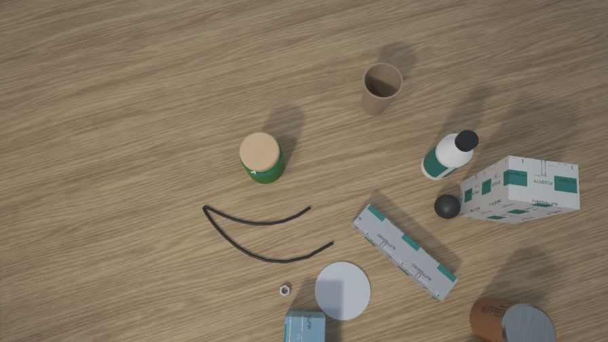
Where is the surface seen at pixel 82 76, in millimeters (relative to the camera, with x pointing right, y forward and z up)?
(-446, 725, 191)

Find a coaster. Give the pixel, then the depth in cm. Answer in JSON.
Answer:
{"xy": [342, 290], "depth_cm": 60.6}

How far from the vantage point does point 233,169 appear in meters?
0.67

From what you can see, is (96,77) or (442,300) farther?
(96,77)

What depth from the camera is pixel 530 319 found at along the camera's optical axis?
1.613 feet

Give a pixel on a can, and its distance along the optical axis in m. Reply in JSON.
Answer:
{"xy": [510, 321], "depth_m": 0.491}

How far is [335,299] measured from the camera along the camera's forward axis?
603 millimetres

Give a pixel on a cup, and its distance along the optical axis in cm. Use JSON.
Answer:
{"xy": [380, 86], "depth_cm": 67.4}

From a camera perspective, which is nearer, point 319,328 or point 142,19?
point 319,328

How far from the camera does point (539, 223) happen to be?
633 millimetres

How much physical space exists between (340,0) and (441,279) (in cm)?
58.3

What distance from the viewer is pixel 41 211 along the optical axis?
2.148ft

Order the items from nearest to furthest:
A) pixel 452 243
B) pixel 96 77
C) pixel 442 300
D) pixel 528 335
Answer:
pixel 528 335 → pixel 442 300 → pixel 452 243 → pixel 96 77

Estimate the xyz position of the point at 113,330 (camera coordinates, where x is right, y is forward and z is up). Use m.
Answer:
(-0.317, 0.600, -0.266)

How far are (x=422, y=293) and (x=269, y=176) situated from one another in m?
0.33

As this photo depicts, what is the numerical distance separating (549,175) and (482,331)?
0.837 ft

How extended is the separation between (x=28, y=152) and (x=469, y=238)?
2.718 feet

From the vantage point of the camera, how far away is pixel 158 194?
659 mm

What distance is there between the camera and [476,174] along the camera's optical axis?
23.19 inches

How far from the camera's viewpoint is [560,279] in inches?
23.95
